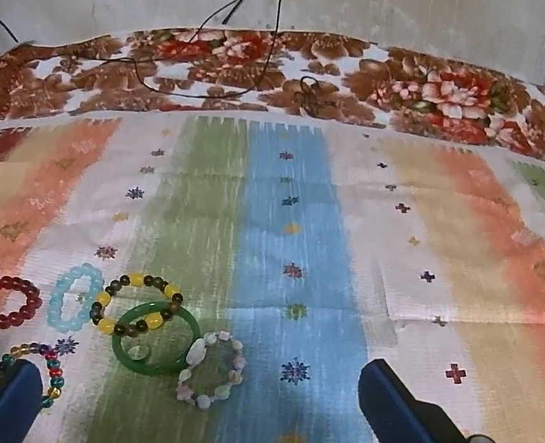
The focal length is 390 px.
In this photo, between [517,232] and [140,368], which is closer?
[140,368]

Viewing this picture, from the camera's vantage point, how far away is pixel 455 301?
1.185 ft

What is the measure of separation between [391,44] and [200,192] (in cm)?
76.5

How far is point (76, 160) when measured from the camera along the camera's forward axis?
52.6 cm

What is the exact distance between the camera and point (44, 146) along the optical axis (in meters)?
0.563

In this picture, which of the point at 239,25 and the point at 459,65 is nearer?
the point at 459,65

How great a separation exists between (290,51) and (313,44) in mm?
63

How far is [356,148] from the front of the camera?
0.613m

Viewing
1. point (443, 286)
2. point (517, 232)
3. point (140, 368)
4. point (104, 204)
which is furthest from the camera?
point (517, 232)

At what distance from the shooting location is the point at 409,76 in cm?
83.6

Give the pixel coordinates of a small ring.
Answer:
(139, 350)

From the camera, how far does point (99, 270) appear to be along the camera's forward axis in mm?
351

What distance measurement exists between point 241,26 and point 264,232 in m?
0.774

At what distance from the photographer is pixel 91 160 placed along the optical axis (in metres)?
0.526

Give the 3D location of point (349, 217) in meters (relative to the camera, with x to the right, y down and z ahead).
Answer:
(0.092, -0.006, 0.457)

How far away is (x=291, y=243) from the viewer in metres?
0.411

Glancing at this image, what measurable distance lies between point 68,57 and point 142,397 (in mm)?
932

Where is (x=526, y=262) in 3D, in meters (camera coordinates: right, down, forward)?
(0.332, 0.042, 0.423)
